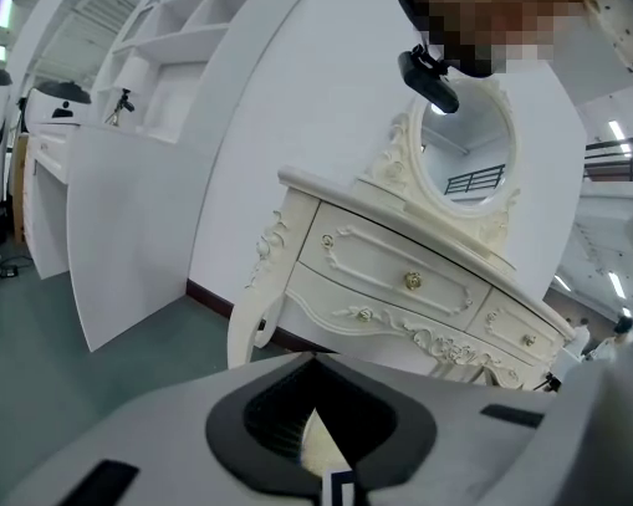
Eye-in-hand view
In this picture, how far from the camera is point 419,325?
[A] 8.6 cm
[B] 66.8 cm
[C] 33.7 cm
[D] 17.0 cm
[C]
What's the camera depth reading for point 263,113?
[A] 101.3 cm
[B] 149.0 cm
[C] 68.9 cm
[C]
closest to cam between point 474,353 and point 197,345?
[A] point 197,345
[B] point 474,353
[B]
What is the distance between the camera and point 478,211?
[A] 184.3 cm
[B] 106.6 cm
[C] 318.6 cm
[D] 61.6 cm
[D]
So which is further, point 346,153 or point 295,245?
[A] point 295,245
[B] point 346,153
[B]
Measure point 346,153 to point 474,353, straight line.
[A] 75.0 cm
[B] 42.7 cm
[A]
